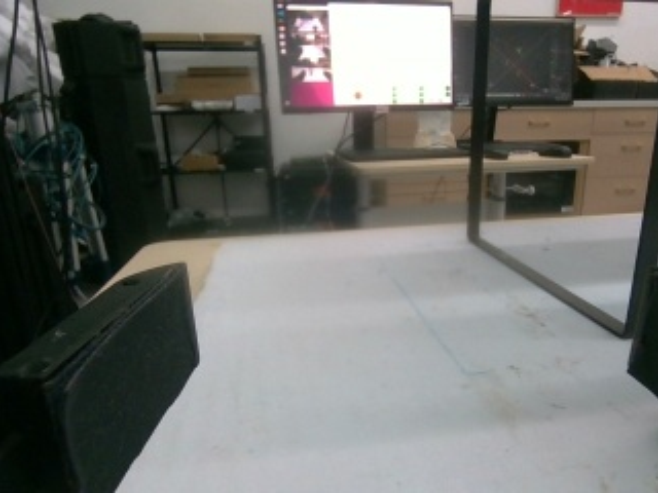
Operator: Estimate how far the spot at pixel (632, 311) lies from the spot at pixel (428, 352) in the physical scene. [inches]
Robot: approx 4.2 in
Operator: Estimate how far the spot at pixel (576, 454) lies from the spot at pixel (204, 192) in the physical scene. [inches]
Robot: approx 124.2 in
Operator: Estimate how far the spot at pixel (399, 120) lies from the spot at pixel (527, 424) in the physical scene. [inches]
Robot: approx 62.0 in
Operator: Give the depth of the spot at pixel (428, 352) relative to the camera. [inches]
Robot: 8.6 in, roughly.
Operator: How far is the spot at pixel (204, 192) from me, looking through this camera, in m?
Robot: The depth is 3.131 m.
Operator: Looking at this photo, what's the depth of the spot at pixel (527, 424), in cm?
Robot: About 16.3 cm.
